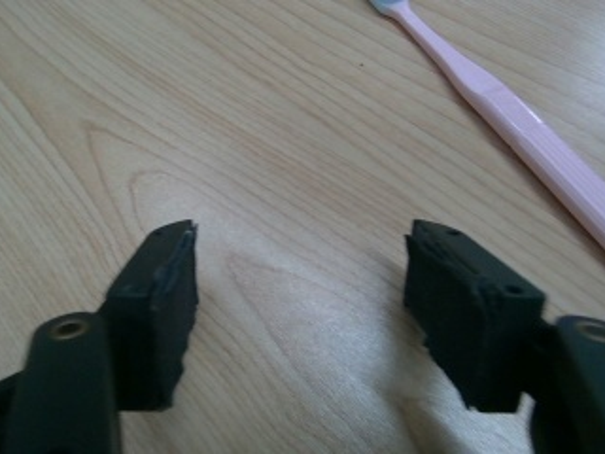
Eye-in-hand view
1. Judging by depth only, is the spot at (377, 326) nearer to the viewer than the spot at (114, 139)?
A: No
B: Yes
B
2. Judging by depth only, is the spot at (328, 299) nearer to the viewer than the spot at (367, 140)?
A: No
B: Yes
B
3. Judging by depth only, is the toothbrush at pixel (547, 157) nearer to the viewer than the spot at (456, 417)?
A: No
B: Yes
A
